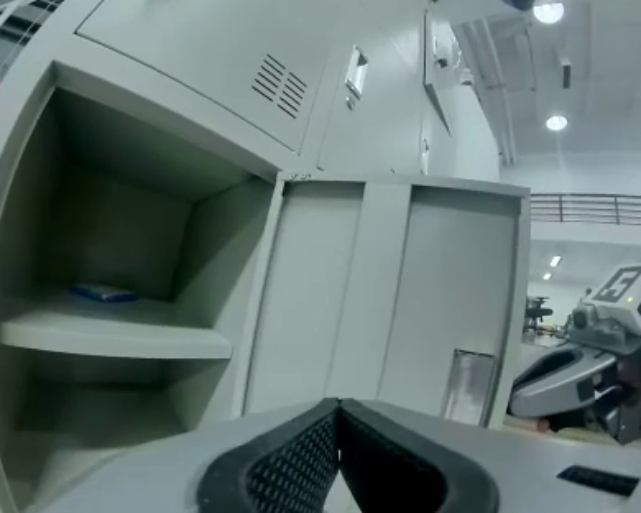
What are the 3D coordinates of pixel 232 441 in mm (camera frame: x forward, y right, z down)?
(65, -29, 58)

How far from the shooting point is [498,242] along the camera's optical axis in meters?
0.181

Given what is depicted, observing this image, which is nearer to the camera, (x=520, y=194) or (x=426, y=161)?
(x=520, y=194)

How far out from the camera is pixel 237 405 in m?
0.260

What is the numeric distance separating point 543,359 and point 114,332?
0.455 m

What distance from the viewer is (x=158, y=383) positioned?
0.488 metres

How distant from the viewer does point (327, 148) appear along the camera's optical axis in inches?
13.15

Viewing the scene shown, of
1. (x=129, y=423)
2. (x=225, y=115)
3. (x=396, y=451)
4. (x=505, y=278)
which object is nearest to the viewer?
(x=396, y=451)

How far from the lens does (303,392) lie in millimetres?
229

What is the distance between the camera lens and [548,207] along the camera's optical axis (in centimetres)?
501.3

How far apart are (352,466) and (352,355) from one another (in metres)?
0.134

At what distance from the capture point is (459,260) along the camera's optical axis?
0.193 metres

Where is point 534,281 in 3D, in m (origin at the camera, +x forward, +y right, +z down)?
(5.040, 5.475, 0.560)

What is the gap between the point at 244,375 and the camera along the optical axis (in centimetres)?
26.5

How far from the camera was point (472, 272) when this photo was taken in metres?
0.186

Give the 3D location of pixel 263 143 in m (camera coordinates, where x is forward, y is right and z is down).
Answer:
(0.262, -0.063, -0.125)

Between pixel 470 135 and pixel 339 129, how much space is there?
81.8 cm

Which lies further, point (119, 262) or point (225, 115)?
point (119, 262)

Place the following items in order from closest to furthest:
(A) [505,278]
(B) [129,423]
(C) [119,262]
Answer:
(A) [505,278] < (B) [129,423] < (C) [119,262]

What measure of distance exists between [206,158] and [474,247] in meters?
0.337

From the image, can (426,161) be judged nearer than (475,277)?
No

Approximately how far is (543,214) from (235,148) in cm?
768.6

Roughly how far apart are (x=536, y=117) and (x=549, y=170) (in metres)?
1.650
